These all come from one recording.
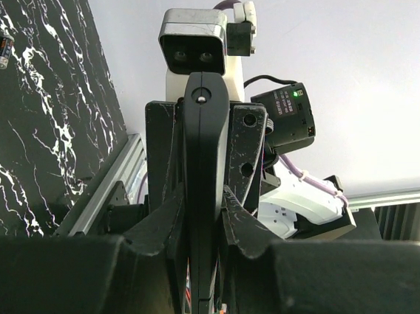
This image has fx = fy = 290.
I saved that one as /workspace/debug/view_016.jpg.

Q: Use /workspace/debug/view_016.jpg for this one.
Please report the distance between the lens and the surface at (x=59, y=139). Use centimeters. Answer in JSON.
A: {"answer_cm": 40.0}
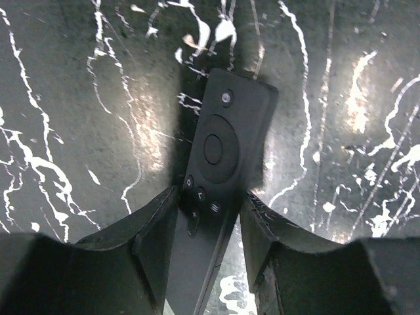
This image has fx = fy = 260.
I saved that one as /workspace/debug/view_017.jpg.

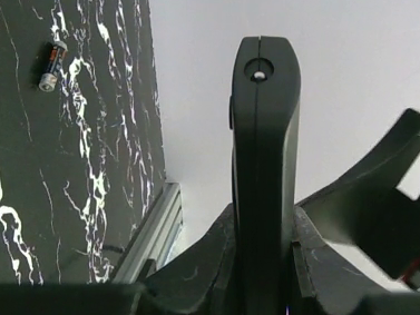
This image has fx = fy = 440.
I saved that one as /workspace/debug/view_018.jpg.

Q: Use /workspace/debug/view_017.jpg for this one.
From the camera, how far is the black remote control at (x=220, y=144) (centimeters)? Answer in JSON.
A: {"answer_cm": 11.9}
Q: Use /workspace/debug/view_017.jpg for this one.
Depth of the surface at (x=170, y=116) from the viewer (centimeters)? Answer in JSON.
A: {"answer_cm": 13.5}
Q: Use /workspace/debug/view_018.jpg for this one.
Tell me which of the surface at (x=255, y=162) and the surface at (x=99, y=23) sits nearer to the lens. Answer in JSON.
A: {"answer": "surface at (x=255, y=162)"}
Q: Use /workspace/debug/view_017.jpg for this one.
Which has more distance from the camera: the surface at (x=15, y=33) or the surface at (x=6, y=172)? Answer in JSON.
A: {"answer": "surface at (x=6, y=172)"}
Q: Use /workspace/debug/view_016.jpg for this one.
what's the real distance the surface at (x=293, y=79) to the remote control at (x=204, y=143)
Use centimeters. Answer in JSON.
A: {"answer_cm": 66.4}
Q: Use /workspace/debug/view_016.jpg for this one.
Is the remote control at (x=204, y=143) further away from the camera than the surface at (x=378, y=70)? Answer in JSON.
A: {"answer": false}
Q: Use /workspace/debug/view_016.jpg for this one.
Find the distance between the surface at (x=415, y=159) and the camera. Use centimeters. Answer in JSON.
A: {"answer_cm": 78.4}
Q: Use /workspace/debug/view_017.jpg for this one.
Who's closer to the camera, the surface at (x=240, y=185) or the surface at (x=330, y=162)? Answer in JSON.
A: {"answer": "surface at (x=240, y=185)"}
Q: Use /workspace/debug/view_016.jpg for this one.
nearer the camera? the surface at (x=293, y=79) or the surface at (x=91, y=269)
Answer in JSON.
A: {"answer": "surface at (x=91, y=269)"}
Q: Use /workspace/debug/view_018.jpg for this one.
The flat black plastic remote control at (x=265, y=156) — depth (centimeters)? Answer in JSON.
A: {"answer_cm": 8.5}
